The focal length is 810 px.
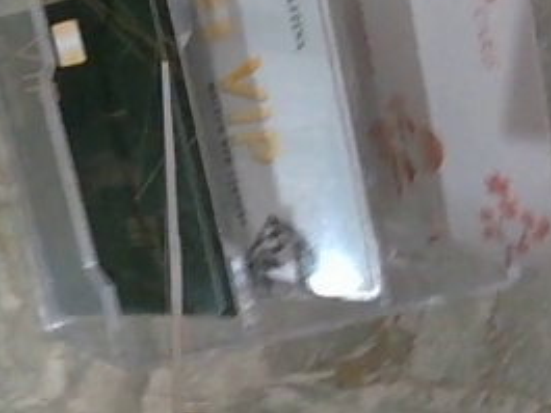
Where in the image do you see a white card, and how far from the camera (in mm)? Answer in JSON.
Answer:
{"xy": [300, 131], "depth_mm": 200}

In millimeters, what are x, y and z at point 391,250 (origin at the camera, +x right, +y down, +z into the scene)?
(32, 12, 235)

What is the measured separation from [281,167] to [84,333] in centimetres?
8.5

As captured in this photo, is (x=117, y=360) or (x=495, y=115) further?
(x=117, y=360)

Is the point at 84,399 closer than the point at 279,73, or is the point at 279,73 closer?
the point at 279,73

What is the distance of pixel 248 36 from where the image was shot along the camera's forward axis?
197mm

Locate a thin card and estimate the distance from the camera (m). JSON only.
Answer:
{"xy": [123, 171], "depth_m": 0.201}

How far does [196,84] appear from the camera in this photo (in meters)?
0.208

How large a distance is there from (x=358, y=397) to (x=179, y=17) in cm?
14.2

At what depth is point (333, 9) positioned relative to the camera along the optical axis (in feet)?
0.733

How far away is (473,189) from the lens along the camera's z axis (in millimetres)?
209

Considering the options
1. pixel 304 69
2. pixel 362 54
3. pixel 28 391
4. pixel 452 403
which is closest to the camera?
pixel 304 69

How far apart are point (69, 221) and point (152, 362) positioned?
0.166ft

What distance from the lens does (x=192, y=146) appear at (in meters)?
0.203

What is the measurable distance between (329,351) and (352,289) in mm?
66

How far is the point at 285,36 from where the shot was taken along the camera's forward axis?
19.3 cm

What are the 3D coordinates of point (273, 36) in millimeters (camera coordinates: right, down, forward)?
(-1, -41, 195)

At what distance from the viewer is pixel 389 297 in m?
0.226

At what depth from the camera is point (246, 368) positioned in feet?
0.860
